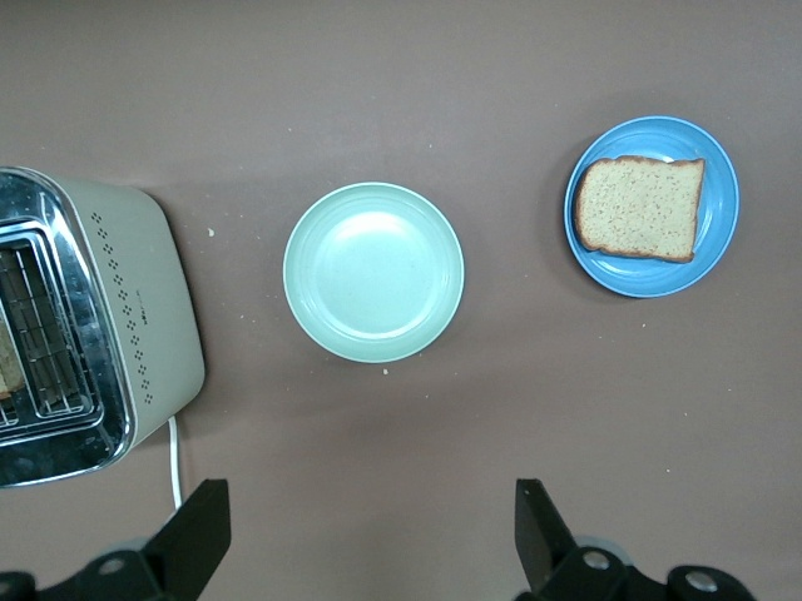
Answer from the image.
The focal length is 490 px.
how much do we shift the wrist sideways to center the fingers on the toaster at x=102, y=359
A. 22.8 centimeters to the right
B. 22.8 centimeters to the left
B
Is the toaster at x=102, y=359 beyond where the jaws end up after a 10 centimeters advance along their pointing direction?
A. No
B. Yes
B
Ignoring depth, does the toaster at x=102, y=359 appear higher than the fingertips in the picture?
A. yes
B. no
A
